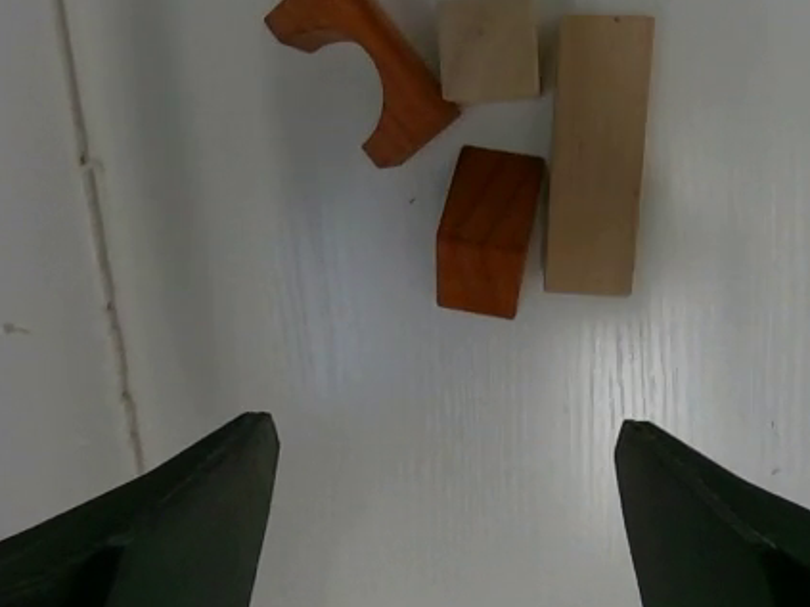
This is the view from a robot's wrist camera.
If the tan bar were shoved sideways into the reddish arch, which side of the tan bar would take the hit, right or left, as the camera sees it? Answer: left
If the gripper ignored the item closer to the image's top edge, which of the reddish cube at [491, 228] or the reddish arch would it pick? Answer: the reddish cube
If the arm picks up objects in order from the left of the image to the right, which does it grab first, the tan bar or the reddish arch? Answer: the reddish arch
